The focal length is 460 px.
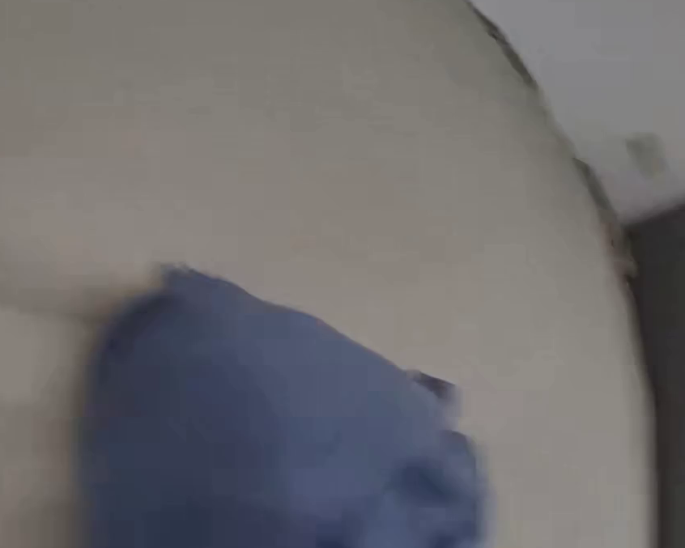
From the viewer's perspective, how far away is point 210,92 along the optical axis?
0.741 ft

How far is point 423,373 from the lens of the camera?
0.282m

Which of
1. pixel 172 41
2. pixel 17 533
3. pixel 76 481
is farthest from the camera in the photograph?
pixel 172 41

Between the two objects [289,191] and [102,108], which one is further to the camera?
[289,191]

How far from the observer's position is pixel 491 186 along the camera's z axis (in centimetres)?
52.0

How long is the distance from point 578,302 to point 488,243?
390 millimetres

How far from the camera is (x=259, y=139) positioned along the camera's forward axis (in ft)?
0.787

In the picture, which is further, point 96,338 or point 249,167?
point 249,167

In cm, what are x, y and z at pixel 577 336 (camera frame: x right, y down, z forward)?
(36.4, 7.5, 66.2)

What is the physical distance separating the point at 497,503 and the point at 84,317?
322 mm

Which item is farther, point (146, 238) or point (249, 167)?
point (249, 167)

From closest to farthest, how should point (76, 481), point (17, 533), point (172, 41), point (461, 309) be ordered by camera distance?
point (17, 533) < point (76, 481) < point (172, 41) < point (461, 309)

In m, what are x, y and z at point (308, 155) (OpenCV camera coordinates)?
(-0.017, -0.069, 0.268)

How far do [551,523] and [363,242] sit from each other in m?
0.365

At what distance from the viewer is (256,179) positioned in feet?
0.743

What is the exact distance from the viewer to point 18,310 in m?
0.123

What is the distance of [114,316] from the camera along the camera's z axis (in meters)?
0.148

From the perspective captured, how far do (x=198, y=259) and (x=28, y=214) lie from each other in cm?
7.1

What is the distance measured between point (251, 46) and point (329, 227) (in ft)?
0.416

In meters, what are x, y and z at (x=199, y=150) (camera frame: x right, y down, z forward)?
(-0.063, -0.059, 0.205)

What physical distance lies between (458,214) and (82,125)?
320mm

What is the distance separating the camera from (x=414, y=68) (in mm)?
480

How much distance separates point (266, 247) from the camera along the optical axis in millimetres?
215
